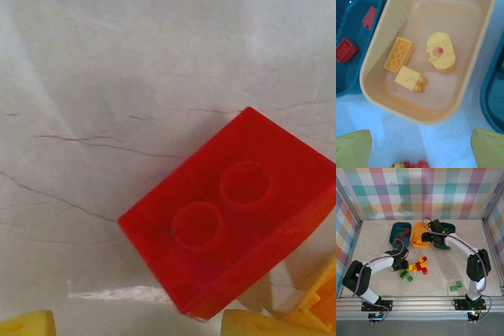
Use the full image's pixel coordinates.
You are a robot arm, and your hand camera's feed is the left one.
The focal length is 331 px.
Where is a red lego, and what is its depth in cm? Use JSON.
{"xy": [232, 214], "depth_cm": 7.6}
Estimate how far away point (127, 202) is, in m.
0.103
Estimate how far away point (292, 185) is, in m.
0.073
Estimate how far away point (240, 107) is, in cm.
9.9
